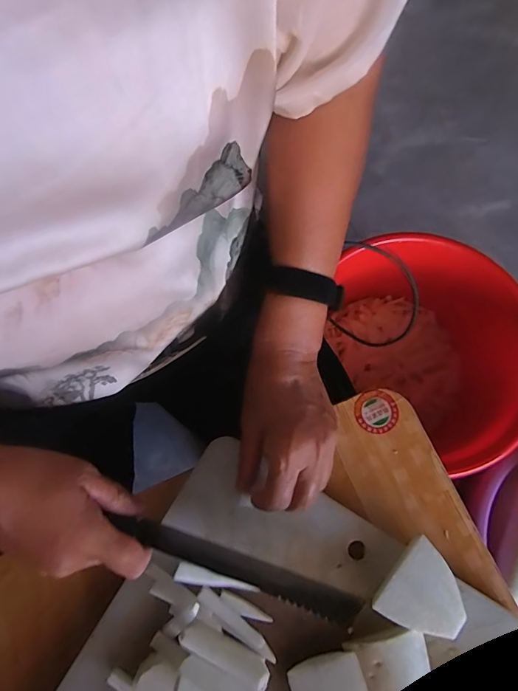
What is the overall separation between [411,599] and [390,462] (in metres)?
0.11

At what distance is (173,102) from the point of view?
0.590 ft

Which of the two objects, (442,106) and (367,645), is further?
(442,106)

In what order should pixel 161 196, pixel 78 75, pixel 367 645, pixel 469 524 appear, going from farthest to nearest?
pixel 469 524 → pixel 367 645 → pixel 161 196 → pixel 78 75

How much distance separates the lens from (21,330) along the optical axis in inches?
9.31

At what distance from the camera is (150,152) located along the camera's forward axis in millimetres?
186

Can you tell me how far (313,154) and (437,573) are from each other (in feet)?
1.09

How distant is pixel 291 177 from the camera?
298mm

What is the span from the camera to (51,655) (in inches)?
13.40

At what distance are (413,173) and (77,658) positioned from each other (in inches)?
46.63

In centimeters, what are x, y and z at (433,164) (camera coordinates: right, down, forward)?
(46.8, -48.5, 111.1)

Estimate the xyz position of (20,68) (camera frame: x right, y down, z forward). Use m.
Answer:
(-0.083, -0.097, 0.145)

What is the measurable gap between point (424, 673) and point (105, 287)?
36.8cm

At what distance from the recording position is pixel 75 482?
0.28m

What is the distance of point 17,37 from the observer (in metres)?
0.14

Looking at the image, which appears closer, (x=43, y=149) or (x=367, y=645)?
(x=43, y=149)

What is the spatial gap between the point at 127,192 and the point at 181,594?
0.30 metres

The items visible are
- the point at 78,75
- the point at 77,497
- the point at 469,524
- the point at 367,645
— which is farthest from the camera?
the point at 469,524

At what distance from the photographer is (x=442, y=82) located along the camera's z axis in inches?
44.69

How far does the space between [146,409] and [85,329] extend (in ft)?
0.76

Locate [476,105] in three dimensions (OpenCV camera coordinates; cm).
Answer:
(59.1, -65.2, 112.9)

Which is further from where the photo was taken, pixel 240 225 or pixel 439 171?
pixel 439 171

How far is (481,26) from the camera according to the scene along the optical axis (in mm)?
1193
